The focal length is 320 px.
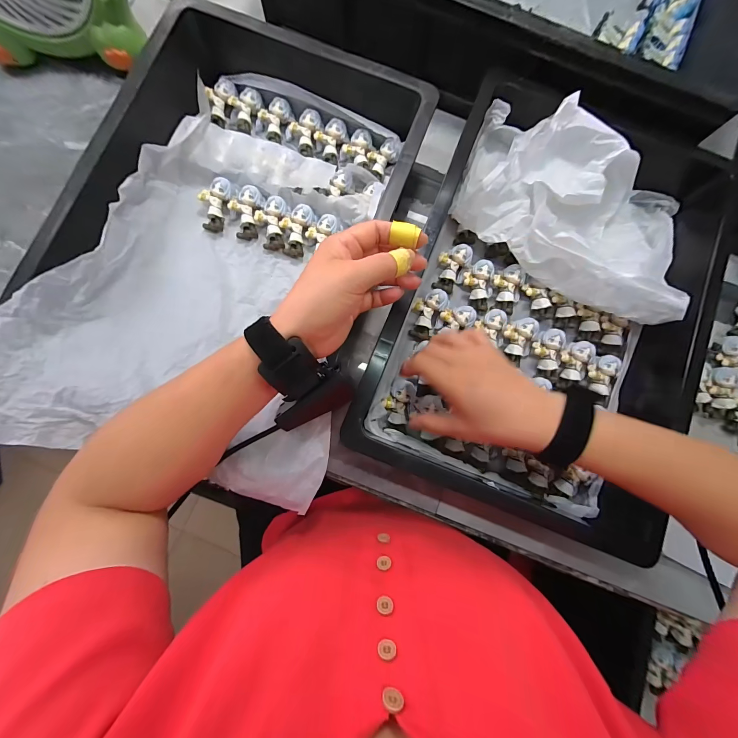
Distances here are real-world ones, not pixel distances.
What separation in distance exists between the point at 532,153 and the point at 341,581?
0.445m

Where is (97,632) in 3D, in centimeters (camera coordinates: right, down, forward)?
(-15.7, 15.2, 18.2)

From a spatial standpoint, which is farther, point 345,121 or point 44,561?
point 345,121

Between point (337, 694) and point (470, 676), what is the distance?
7.6 cm

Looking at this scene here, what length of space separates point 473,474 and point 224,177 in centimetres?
45.3

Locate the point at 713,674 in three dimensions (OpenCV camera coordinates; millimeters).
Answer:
(197, 175, 180)

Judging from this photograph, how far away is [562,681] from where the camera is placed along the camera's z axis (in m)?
0.172

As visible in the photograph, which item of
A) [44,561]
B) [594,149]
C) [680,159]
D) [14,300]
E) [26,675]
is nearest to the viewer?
[26,675]

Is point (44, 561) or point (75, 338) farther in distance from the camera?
point (75, 338)

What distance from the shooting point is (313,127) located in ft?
1.287

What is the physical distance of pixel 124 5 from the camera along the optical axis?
0.363 m

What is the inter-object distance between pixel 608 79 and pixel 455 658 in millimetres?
555

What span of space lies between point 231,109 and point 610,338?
22.09 inches

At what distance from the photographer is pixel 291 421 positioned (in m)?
0.260

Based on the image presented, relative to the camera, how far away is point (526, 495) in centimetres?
35.4

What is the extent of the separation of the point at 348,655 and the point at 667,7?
84.5cm

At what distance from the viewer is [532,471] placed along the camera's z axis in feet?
1.187

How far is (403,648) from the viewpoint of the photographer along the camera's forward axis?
0.194 metres

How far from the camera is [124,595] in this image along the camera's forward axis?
19.7cm

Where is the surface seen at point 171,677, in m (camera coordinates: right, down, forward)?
(-0.110, 0.171, 0.175)

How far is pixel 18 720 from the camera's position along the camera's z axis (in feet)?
0.488

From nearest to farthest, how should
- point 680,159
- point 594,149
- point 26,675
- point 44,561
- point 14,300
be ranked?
point 26,675 < point 44,561 < point 14,300 < point 594,149 < point 680,159

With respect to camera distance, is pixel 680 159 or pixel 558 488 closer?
pixel 558 488
